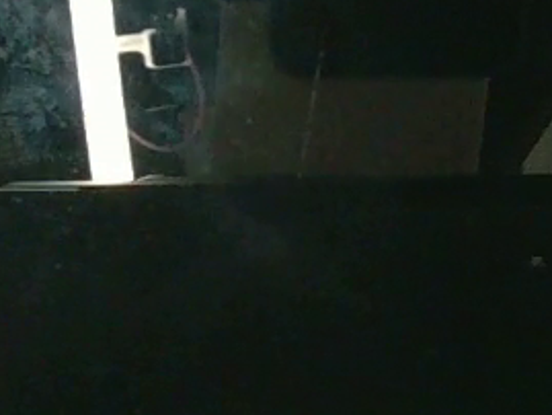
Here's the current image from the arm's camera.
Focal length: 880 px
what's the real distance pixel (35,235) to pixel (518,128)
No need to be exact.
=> My estimate is 4 cm.
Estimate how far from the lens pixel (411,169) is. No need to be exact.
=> Roughly 7 cm from the viewpoint.
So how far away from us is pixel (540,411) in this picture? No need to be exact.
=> It's 8 cm away.
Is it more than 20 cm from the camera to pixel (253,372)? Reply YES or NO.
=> NO
